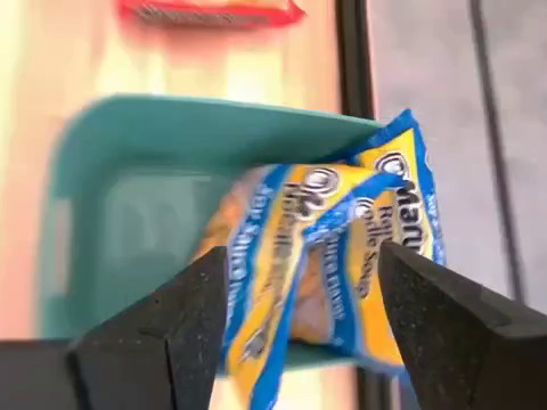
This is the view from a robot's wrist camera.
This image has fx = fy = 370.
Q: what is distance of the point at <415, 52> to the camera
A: 1370 mm
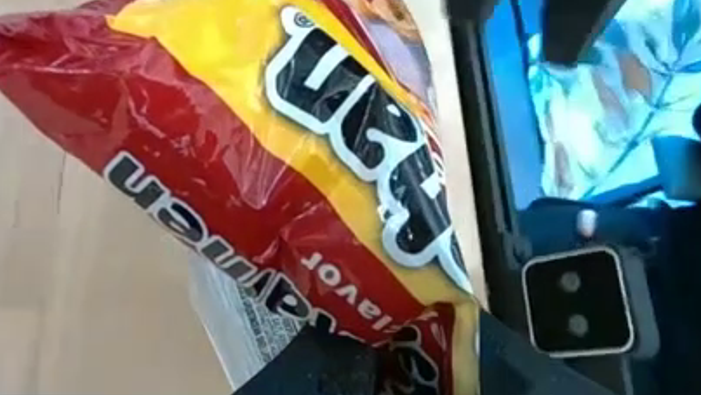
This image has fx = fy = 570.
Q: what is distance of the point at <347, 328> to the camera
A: 75 mm
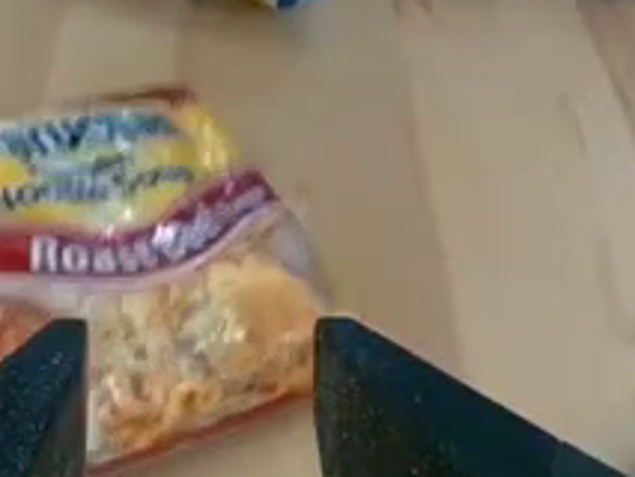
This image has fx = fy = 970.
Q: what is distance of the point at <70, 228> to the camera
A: 243 mm
